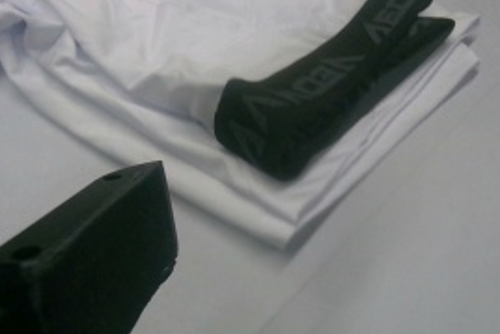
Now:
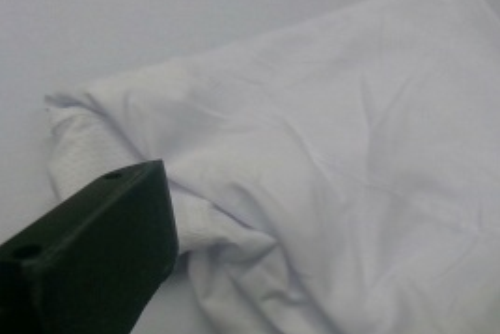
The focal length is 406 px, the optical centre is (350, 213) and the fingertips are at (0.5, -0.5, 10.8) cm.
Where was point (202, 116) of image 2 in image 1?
out of view
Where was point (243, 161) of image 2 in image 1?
out of view
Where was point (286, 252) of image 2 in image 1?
[71, 30]
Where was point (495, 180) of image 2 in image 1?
[275, 0]
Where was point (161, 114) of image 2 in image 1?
out of view
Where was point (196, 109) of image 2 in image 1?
out of view
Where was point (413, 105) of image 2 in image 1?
out of view
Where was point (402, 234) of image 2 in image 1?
[184, 31]
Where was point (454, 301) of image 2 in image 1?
[218, 65]
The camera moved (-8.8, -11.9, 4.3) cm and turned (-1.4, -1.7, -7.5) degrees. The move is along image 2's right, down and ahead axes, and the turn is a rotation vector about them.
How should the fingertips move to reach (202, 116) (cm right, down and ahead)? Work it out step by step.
In image 1: out of view, so can't triangulate
Estimated depth ~ 16.6 cm
Right of the camera = (x - centre x) * depth / focal length = (202 - 350) * 16.6 / 406 = -6.1 cm
Down from the camera = (y - centre y) * depth / focal length = (116 - 213) * 16.6 / 406 = -4.0 cm
From the fingertips = (right, down, depth) - fingertips = (-6.1, -4.0, 16.6) - (0.5, -0.5, 10.8) = (-6.6, -3.5, 5.8) cm
Between the fingers? no
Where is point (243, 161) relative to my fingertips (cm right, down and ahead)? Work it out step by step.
In image 1: out of view, so can't triangulate
Estimated depth ~ 15.8 cm
Right of the camera = (x - centre x) * depth / focal length = (243 - 350) * 15.8 / 406 = -4.2 cm
Down from the camera = (y - centre y) * depth / focal length = (161 - 213) * 15.8 / 406 = -2.0 cm
From the fingertips = (right, down, depth) - fingertips = (-4.2, -2.0, 15.8) - (0.5, -0.5, 10.8) = (-4.7, -1.5, 5.0) cm
Between the fingers? no
